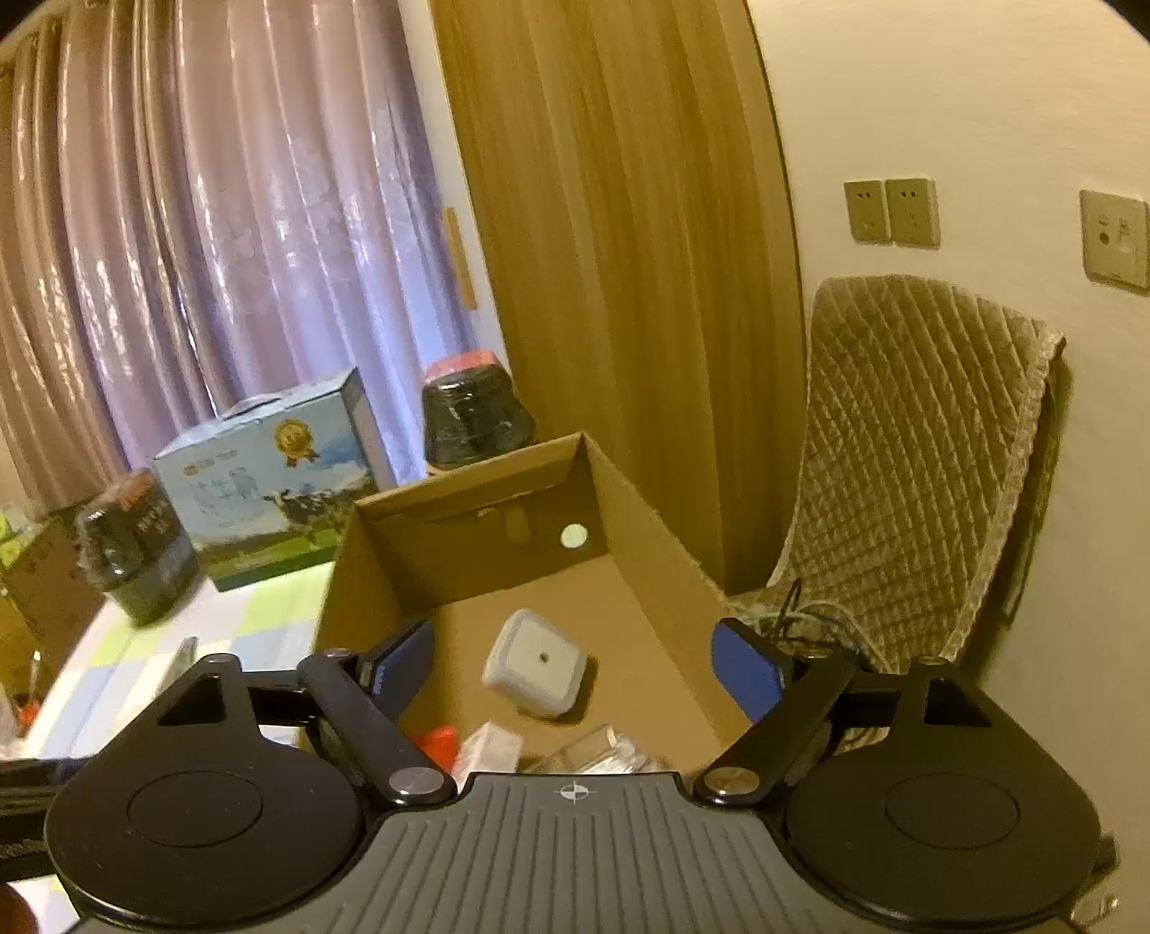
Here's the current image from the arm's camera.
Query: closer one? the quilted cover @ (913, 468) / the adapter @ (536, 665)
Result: adapter
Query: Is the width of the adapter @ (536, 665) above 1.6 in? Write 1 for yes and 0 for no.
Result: 1
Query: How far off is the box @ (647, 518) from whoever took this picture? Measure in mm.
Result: 330
